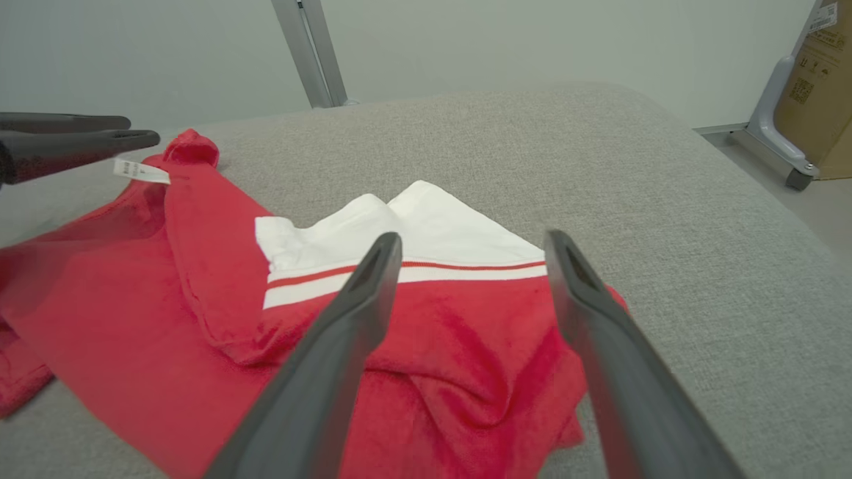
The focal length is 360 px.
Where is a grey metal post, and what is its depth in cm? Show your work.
Position in the image: (301, 30)
Endpoints: (283, 33), (324, 20)
Size in the image = sqrt((324 - 283)^2 + (33 - 20)^2) = 43 px
Real size: about 6.9 cm
Depth = focal length * real size / size in the image = 360 * 6.9 / 43 = 57.8 cm
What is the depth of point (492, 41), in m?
0.63
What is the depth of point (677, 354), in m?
0.17
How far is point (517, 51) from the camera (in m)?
0.65
